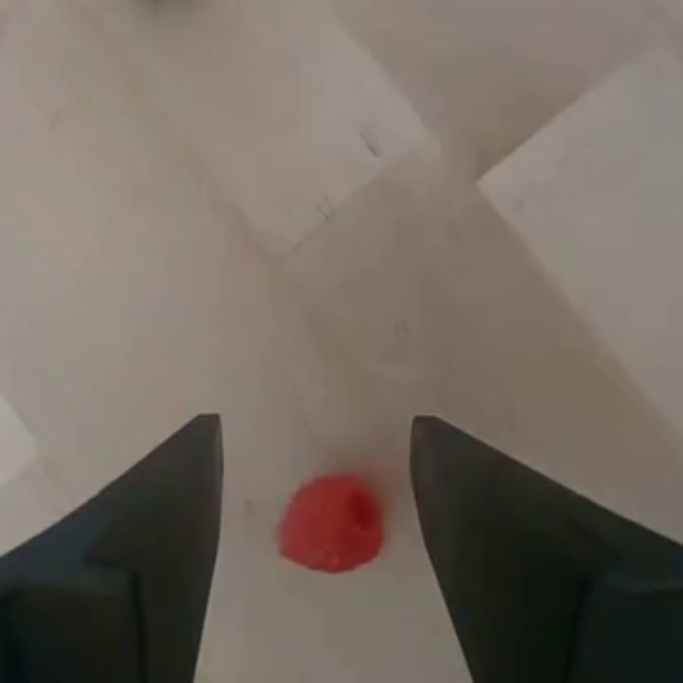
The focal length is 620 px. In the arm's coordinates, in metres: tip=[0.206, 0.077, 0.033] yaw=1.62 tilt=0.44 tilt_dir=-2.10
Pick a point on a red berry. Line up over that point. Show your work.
Red berry: at (331, 526)
Spot straight below the gripper: (369, 406)
Error right in the image: about -0.006 m
Error up in the image: about -0.027 m
Image right, in the arm's axes = (cos(yaw), sin(yaw)) = (cos(1.62), sin(1.62)) = (-0.049, 0.999)
Image up, in the arm's axes = (-sin(yaw), cos(yaw)) = (-0.999, -0.049)
Move = error right * image right + error up * image up = -0.006 * (-0.049, 0.999) + (-0.027) * (-0.999, -0.049) = (0.027, -0.005) m
Target = tip + move = (0.206, 0.077) + (0.027, -0.005) = (0.233, 0.072) m
Distance to move = sqrt(0.027^2 + (-0.005)^2) = 0.027 m
Lined up to begin with (within 0.02 m)? 0.027 >= 0.02, so no
